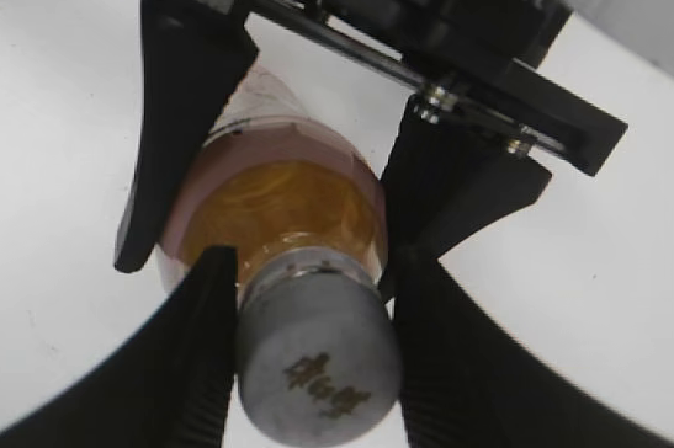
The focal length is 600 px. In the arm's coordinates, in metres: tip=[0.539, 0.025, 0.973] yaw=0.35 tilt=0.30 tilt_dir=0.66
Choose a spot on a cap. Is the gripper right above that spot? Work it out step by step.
Cap: at (319, 364)
Going straight down, the gripper lands at: (318, 295)
Offset right in the picture ≈ -0.006 m
Offset up in the picture ≈ -0.002 m
Picture right, in the arm's axes = (cos(yaw), sin(yaw)) = (cos(0.35), sin(0.35)) = (0.939, 0.343)
Picture up, in the arm's axes = (-sin(yaw), cos(yaw)) = (-0.343, 0.939)
Move = offset right × picture right + offset up × picture up = -0.006 × (0.939, 0.343) + (-0.002) × (-0.343, 0.939) = (-0.005, -0.004) m
Goal = tip + move = (0.539, 0.025) + (-0.005, -0.004) = (0.534, 0.021) m
Length of the move = √((-0.005)² + (-0.004)²) = 0.006 m
Lined up (within 0.02 m)? 0.006 < 0.02, so yes
